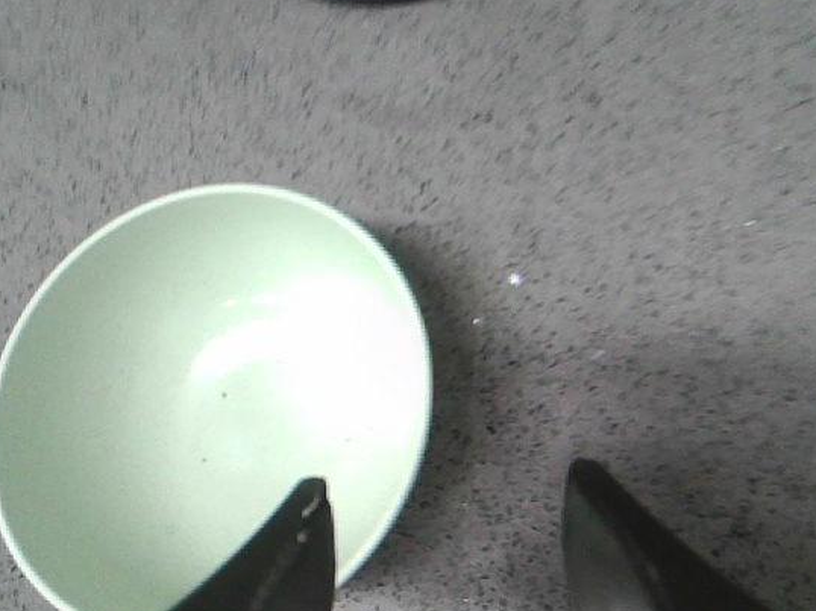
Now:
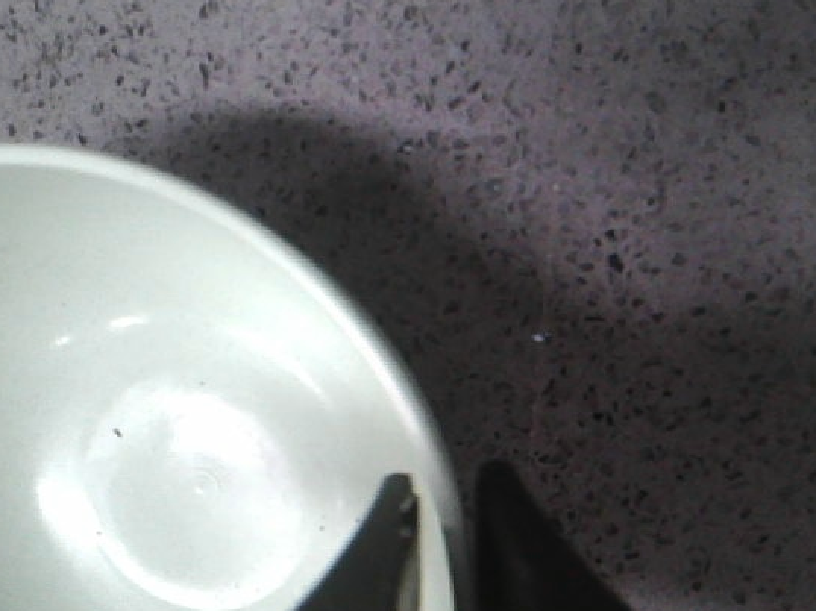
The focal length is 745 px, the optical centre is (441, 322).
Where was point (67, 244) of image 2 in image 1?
[221, 256]
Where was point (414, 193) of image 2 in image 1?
[403, 249]
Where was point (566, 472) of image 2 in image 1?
[493, 395]
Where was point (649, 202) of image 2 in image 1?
[529, 245]
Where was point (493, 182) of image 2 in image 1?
[446, 241]
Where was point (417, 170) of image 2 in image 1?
[404, 238]
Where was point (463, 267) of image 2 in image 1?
[430, 285]
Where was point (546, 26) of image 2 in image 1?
[470, 166]
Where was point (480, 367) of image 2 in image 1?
[441, 339]
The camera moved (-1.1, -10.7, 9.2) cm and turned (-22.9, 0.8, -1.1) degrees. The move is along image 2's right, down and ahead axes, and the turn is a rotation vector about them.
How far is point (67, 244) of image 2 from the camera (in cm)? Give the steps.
In image 1: (221, 256)
Lens distortion: small
Without the rotation = (221, 256) rotated by (22.9, -0.8, 1.1) degrees = (185, -80)
Shift in y = -80 - 244 = -324 px
Pixels from centre = -80 - 322 = -402 px
Depth = (focal length · move down - pixels from centre · move ahead) / shift = (745 · (-10.7) - (-402) · 9.2) / (-324) = (-7971.5 - (-3698.4)) / (-324) = -4273.1 / (-324) = 13.2 cm
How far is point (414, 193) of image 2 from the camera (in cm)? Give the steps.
In image 1: (403, 249)
Lens distortion: small
Without the rotation = (403, 249) rotated by (22.9, -0.8, 1.1) degrees = (391, -84)
Shift in y = -84 - 193 = -277 px
Pixels from centre = -84 - 322 = -406 px
Depth = (focal length · move down - pixels from centre · move ahead) / shift = (745 · (-10.7) - (-406) · 9.2) / (-277) = (-7971.5 - (-3735.2)) / (-277) = -4236.3 / (-277) = 15.3 cm
